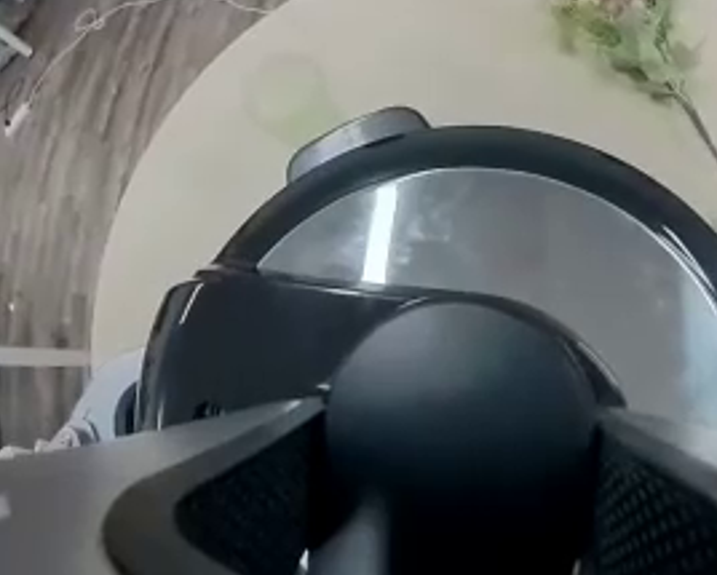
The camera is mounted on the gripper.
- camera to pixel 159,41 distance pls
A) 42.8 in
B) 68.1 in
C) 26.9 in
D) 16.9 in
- B
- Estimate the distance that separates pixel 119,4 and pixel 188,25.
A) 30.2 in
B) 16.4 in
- A
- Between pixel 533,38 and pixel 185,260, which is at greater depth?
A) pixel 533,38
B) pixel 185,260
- B
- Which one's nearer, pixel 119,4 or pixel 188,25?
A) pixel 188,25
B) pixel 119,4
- A
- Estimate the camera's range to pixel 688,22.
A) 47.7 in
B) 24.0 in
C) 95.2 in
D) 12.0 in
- D
